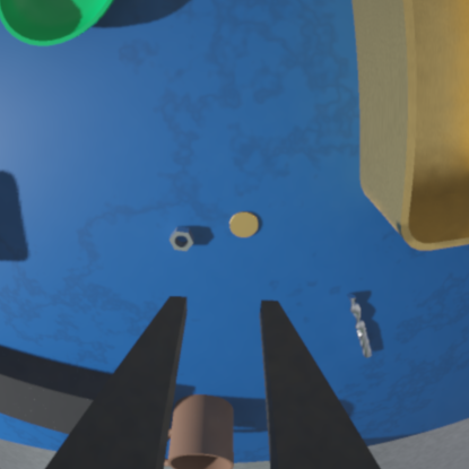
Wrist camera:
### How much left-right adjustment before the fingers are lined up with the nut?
Left 36 mm

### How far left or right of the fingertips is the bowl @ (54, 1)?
Left 116 mm

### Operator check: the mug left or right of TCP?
Left

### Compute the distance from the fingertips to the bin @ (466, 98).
Around 234 mm

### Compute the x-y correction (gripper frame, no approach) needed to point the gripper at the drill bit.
Right 127 mm, down 129 mm

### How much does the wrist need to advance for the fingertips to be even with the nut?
Around 115 mm

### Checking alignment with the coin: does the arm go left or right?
Right

